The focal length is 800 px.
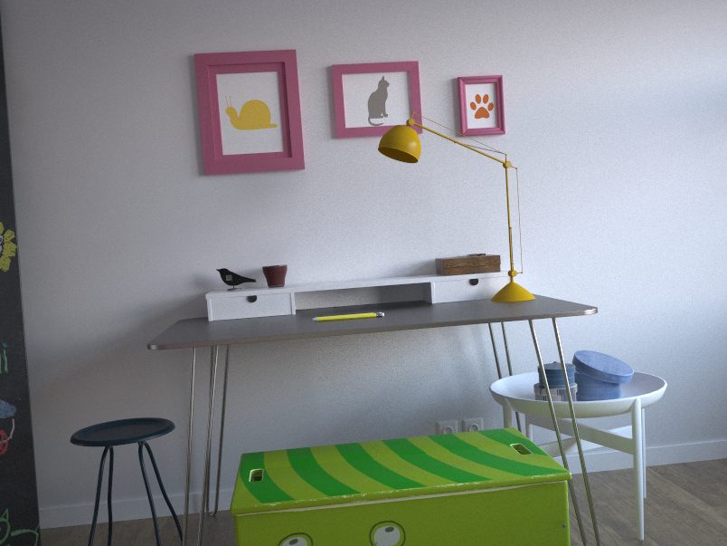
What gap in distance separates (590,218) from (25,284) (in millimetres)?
2173

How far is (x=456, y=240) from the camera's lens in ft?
10.3

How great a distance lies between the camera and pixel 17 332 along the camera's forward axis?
283 centimetres

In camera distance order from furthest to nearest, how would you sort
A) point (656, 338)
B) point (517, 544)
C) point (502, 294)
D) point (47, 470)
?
point (656, 338)
point (47, 470)
point (502, 294)
point (517, 544)

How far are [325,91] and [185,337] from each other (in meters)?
1.17

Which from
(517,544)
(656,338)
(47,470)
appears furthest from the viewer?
(656,338)

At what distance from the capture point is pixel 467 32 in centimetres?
310

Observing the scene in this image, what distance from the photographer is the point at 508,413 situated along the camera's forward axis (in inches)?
102

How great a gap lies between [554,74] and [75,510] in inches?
97.7

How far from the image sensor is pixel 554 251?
3.17 meters

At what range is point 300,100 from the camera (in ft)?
10.0

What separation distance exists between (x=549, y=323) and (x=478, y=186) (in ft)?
2.02

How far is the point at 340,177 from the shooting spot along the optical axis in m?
3.08

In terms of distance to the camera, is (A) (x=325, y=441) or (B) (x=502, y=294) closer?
(B) (x=502, y=294)

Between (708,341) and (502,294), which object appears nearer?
(502,294)

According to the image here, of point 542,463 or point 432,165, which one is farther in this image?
point 432,165

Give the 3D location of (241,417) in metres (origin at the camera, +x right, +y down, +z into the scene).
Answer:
(-0.47, 0.56, 3.07)

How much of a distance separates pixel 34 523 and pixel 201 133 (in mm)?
1519

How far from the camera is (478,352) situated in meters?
3.15

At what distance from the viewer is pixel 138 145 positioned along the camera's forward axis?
9.84 ft

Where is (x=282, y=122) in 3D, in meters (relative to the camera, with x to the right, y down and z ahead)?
(-0.30, -0.56, 3.03)

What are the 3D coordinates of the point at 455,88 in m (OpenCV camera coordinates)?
(0.35, -0.71, 3.10)

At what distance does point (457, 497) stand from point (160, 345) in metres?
0.93
